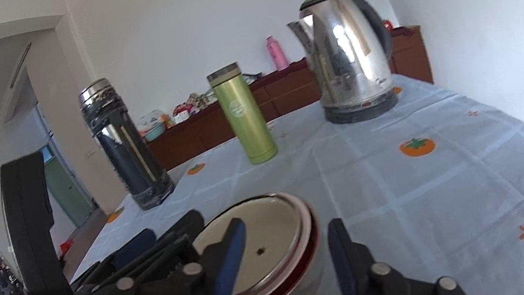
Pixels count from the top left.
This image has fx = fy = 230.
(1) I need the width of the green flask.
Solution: 5.8cm
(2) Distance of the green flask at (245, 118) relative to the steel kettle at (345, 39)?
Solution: 22.4cm
